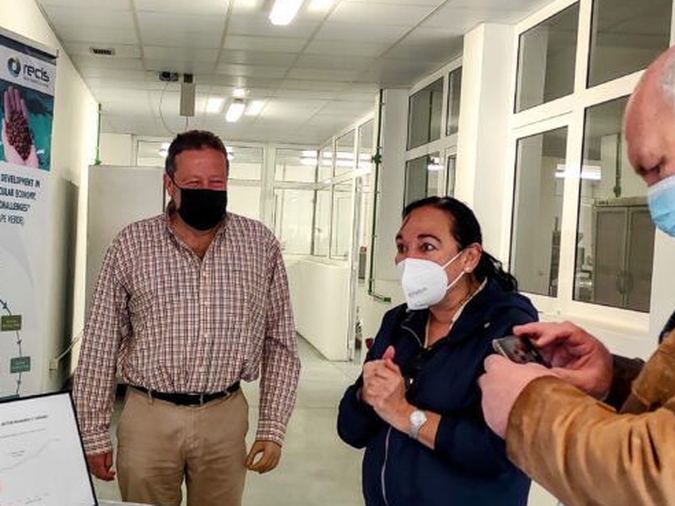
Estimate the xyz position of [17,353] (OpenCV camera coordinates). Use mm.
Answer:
(-1103, 347, 2601)

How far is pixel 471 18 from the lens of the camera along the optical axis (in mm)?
5318

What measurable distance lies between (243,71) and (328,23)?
1.86 metres

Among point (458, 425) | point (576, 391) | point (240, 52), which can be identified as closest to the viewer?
point (576, 391)

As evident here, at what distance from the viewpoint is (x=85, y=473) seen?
1820mm

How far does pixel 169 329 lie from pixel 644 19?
10.2ft

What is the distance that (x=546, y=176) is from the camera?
17.1 feet

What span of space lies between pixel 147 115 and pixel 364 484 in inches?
333

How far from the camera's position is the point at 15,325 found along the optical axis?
101 inches

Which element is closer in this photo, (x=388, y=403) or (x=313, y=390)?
(x=388, y=403)

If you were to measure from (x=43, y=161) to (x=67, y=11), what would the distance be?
273 cm

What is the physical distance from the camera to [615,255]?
4.36m

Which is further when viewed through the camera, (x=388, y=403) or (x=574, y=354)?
(x=388, y=403)

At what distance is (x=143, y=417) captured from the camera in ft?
7.49

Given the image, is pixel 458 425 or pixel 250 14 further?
pixel 250 14

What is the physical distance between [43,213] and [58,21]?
3028 millimetres

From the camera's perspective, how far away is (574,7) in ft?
15.9

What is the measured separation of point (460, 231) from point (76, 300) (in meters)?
5.79

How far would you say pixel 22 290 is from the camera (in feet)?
8.61

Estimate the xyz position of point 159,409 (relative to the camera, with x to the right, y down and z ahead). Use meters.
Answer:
(-0.53, 0.46, 2.29)

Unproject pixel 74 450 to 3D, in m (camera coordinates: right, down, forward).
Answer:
(-0.62, 0.47, 1.80)

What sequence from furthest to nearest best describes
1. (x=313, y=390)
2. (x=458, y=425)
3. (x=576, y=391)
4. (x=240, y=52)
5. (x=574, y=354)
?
(x=313, y=390) → (x=240, y=52) → (x=458, y=425) → (x=574, y=354) → (x=576, y=391)

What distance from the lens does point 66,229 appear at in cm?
647
